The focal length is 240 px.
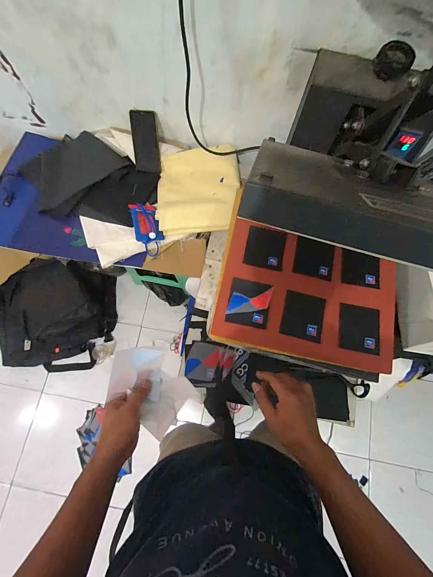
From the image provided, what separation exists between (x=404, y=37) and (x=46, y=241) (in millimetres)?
1129

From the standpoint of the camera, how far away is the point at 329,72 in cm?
47.0

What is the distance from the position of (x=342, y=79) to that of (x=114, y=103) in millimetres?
590

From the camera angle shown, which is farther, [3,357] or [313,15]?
[3,357]

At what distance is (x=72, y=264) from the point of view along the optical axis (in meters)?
1.202

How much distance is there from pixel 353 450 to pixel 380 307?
0.971 m

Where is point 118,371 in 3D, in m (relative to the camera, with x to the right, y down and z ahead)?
(-0.170, 0.144, 0.423)

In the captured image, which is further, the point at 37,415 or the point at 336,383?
the point at 37,415

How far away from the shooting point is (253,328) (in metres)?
0.525

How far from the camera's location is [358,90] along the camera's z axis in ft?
1.539

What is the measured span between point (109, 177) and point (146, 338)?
0.779 metres

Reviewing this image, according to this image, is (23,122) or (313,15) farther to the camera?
(23,122)

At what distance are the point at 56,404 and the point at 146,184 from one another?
1.165m

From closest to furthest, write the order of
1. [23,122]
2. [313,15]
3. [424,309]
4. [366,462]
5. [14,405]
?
[313,15], [424,309], [23,122], [366,462], [14,405]

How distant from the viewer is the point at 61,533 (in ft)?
1.012

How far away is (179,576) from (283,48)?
82.2cm

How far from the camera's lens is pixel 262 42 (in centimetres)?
50.6

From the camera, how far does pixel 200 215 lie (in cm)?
67.0

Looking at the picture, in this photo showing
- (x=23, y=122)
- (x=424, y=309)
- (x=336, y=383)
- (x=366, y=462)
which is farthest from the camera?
(x=366, y=462)

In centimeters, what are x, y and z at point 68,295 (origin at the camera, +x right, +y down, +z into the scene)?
(-73.3, 3.5, 120.7)

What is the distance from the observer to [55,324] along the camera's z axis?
1193 millimetres

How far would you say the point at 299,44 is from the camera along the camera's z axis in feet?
1.605

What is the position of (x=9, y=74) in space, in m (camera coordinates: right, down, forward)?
(-0.546, -0.565, 0.644)
